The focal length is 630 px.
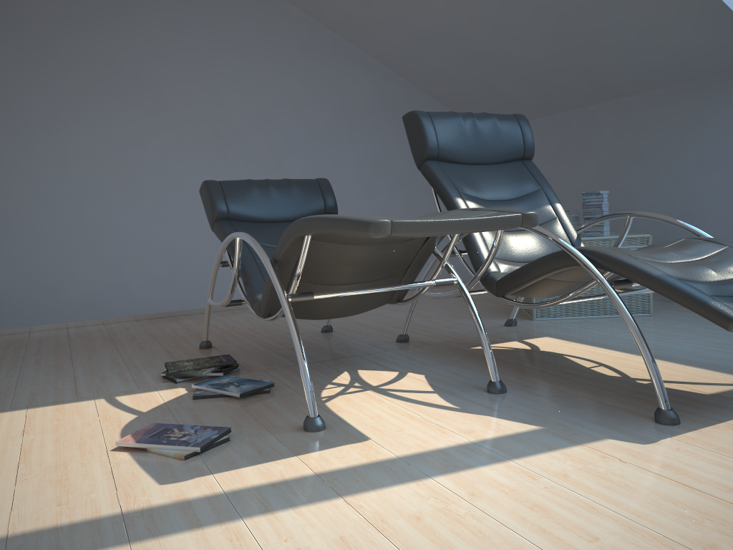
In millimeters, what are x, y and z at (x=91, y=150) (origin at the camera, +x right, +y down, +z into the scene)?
(-2064, -937, 4761)

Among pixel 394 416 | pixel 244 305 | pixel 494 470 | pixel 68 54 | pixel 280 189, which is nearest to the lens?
pixel 494 470

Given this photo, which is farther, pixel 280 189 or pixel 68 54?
pixel 68 54

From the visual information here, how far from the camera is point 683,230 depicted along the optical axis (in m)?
4.41

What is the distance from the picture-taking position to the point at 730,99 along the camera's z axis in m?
4.02

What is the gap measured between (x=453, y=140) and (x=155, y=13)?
115 inches

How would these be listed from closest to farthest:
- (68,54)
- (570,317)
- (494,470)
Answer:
(494,470), (570,317), (68,54)

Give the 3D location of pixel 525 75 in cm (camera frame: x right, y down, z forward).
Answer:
(125, -157, 500)

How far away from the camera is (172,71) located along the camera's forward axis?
196 inches

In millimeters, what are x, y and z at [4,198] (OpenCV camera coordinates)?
(-2582, -549, 4529)

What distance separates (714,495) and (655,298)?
3.43m

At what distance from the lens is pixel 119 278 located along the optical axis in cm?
490

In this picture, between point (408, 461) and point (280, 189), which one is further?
point (280, 189)

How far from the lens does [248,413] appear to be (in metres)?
2.35

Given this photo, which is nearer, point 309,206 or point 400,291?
point 400,291

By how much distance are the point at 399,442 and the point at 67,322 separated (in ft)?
11.9

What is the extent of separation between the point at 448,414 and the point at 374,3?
145 inches

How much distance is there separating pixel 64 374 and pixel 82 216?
1948 millimetres

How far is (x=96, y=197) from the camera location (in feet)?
15.7

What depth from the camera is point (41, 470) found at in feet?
6.20

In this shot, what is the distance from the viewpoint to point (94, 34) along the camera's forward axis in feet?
15.5

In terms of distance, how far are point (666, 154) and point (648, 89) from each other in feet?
1.60

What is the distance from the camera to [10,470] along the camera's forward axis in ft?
6.22
